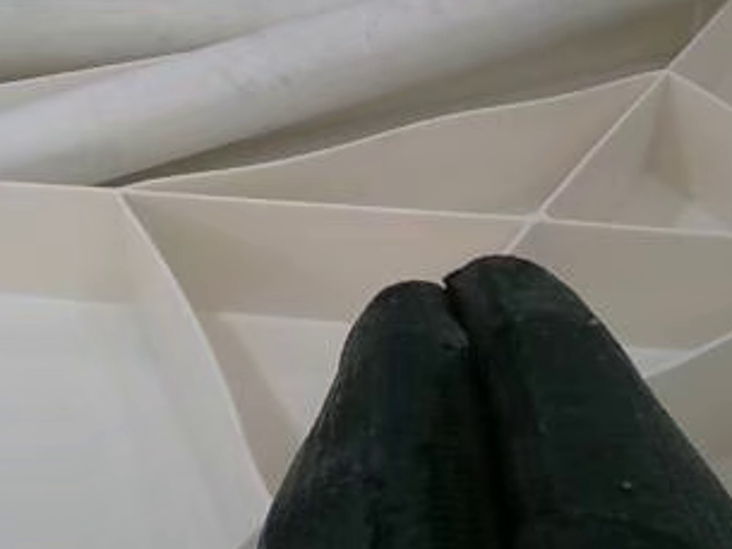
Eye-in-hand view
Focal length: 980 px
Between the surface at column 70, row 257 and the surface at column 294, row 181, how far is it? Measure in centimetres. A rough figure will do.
6 cm

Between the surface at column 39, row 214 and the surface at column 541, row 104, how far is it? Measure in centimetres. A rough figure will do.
14 cm

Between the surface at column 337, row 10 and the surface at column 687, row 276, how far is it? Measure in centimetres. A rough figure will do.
13 cm

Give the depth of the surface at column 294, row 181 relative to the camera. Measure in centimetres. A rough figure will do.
26 cm

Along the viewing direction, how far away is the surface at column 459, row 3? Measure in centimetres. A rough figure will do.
30 cm

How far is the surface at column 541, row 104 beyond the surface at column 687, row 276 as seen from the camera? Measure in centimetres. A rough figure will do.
6 cm

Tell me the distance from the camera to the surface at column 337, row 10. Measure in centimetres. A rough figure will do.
29 cm

